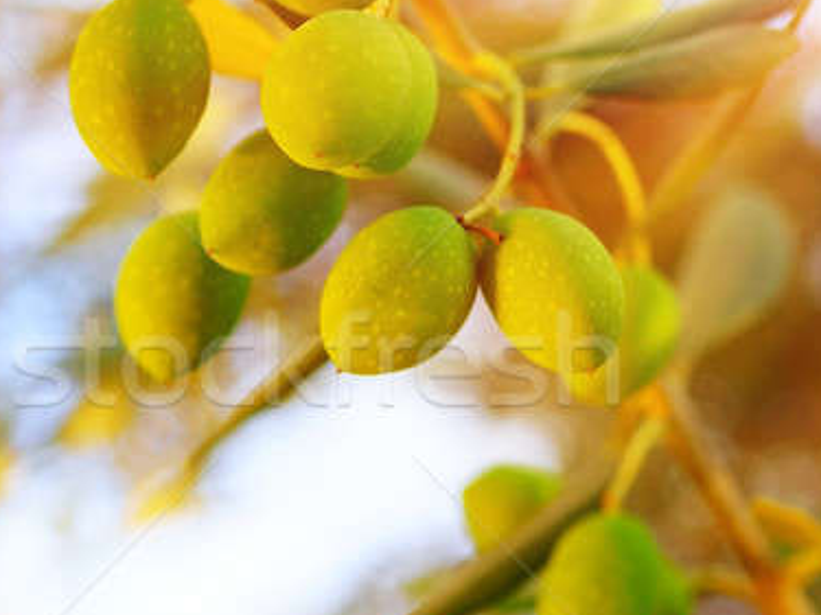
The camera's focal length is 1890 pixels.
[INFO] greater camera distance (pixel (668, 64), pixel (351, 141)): Pixel (668, 64).
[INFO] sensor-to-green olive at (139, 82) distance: 20.6 cm.
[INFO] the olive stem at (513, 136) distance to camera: 21.7 cm.
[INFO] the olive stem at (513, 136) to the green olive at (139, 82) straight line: 4.4 cm.
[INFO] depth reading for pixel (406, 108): 20.1 cm.
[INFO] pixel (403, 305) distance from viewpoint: 20.2 cm.
